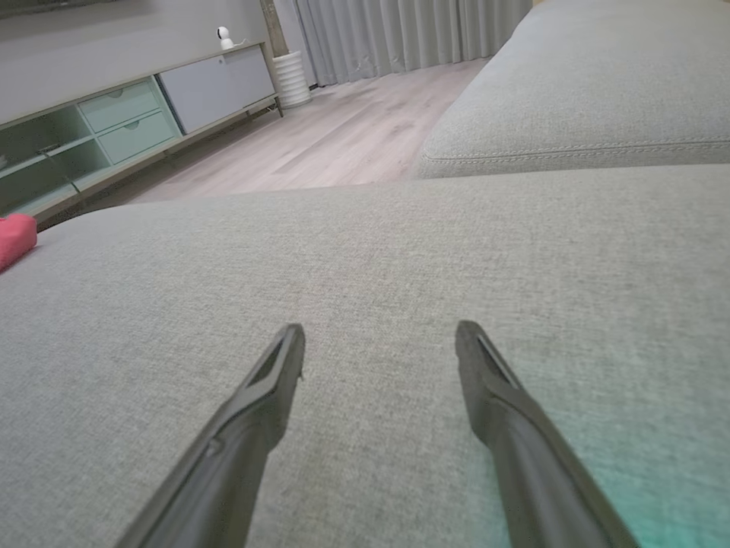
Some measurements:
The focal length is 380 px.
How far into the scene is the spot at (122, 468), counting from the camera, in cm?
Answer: About 11.2 centimetres.
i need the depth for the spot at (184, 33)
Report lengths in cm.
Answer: About 252.9 centimetres.
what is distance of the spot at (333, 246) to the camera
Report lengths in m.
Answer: About 0.199 metres.
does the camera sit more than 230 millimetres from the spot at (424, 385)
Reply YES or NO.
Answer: NO.
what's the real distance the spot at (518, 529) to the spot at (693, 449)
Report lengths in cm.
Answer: About 5.0 centimetres.
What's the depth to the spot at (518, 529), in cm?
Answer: About 6.0 centimetres.
